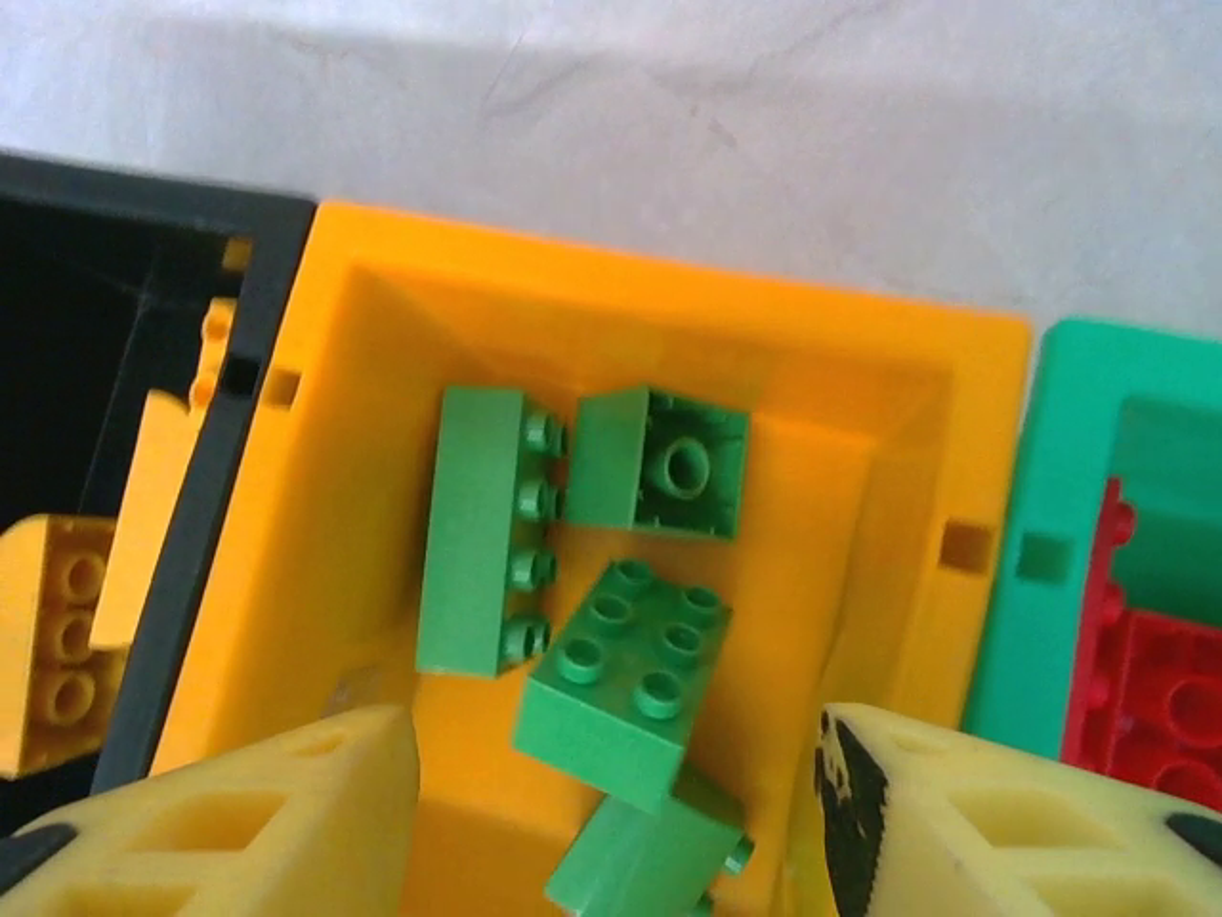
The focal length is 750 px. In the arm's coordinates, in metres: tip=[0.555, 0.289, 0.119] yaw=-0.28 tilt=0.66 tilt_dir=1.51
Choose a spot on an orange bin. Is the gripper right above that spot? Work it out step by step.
Orange bin: pixel (405, 314)
Going straight down, the gripper lands at: (657, 694)
Offset right in the picture ≈ -0.045 m
Offset up in the picture ≈ 0.072 m
Picture right, in the arm's axes = (cos(yaw), sin(yaw)) = (cos(-0.28), sin(-0.28)) = (0.961, -0.276)
Picture up, in the arm's axes = (-sin(yaw), cos(yaw)) = (0.276, 0.961)
Move = offset right × picture right + offset up × picture up = -0.045 × (0.961, -0.276) + 0.072 × (0.276, 0.961) = (-0.023, 0.082) m
Goal = tip + move = (0.555, 0.289) + (-0.023, 0.082) = (0.532, 0.371) m
Length of the move = √((-0.023)² + 0.082²) = 0.085 m
Lined up (within 0.02 m)? 0.085 ≥ 0.02, so no
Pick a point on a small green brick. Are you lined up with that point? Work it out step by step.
Small green brick: pixel (489, 562)
Going straight down, the gripper lands at: (657, 694)
Offset right in the picture ≈ -0.038 m
Offset up in the picture ≈ 0.026 m
Picture right, in the arm's axes = (cos(yaw), sin(yaw)) = (cos(-0.28), sin(-0.28)) = (0.961, -0.276)
Picture up, in the arm's axes = (-sin(yaw), cos(yaw)) = (0.276, 0.961)
Move = offset right × picture right + offset up × picture up = -0.038 × (0.961, -0.276) + 0.026 × (0.276, 0.961) = (-0.029, 0.035) m
Goal = tip + move = (0.555, 0.289) + (-0.029, 0.035) = (0.526, 0.324) m
Length of the move = √((-0.029)² + 0.035²) = 0.045 m
Lined up (within 0.02 m)? 0.045 ≥ 0.02, so no
